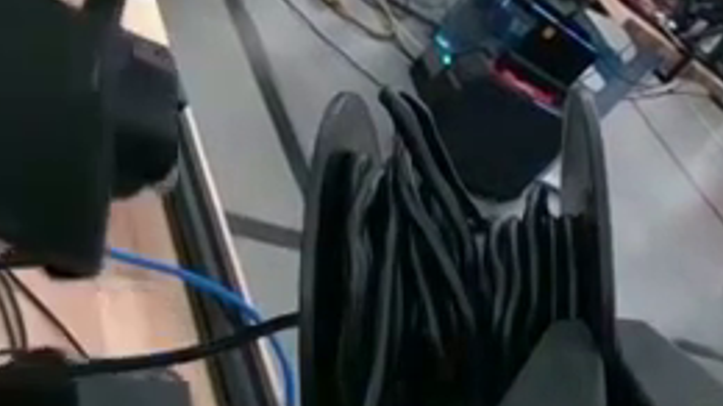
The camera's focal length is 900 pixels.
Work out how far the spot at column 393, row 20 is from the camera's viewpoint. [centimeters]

Its depth is about 363 centimeters.

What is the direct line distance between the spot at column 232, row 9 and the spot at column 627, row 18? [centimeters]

It comes to 126 centimeters.

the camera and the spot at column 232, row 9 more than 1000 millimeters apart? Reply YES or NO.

YES

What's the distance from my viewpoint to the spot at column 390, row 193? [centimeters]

Maybe 12 centimeters.

